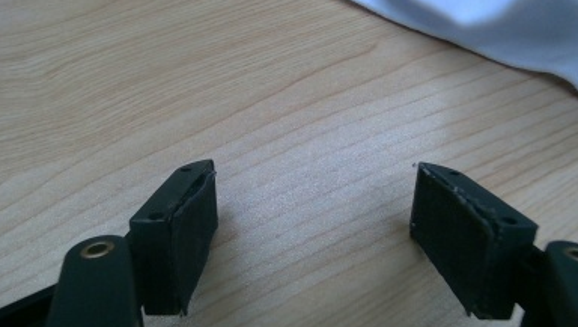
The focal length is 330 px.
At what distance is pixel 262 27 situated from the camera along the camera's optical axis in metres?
0.155

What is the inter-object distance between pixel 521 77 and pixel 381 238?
10.0 centimetres

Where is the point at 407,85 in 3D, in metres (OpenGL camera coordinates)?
(0.050, 0.033, -0.138)

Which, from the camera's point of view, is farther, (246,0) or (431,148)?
(246,0)

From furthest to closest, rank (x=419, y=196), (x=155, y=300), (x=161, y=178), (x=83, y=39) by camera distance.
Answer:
(x=83, y=39) → (x=161, y=178) → (x=419, y=196) → (x=155, y=300)

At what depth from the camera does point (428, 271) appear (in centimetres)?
10.0

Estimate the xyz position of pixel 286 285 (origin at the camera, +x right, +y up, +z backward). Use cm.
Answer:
(-0.1, -3.6, -9.7)

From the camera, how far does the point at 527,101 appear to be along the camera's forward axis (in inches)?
5.28

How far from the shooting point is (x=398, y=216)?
0.108 m

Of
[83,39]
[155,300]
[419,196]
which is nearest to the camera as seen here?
[155,300]

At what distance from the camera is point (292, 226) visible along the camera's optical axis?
0.106 m

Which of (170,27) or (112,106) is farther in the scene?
(170,27)

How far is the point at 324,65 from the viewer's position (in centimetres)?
14.3

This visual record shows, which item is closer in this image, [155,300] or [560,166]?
[155,300]

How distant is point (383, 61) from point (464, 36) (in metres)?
0.036

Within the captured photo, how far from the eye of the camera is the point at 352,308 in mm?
94

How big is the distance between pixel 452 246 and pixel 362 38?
0.109m

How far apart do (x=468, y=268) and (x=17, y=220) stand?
0.133 metres

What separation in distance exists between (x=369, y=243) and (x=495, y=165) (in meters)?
0.057

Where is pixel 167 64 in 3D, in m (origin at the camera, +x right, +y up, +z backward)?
(-0.053, 0.044, -0.143)

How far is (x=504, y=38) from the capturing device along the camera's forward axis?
135mm

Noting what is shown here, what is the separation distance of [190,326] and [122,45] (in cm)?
12.5

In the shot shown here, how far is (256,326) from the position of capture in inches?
3.58
